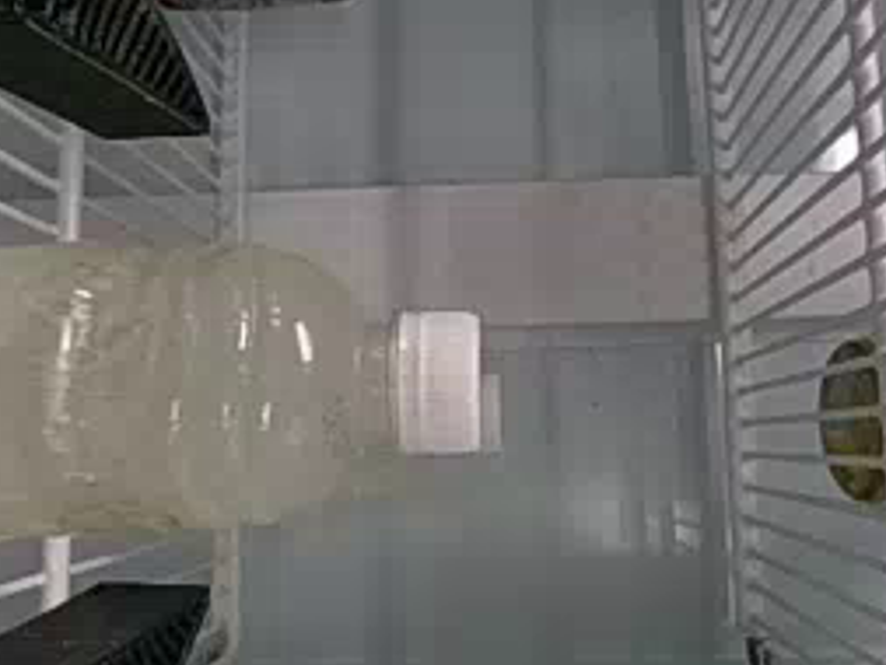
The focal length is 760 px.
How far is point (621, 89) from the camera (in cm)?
46.1
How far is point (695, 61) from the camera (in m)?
0.462
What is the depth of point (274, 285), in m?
0.150
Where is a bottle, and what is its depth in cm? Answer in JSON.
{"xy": [113, 390], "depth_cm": 13.8}
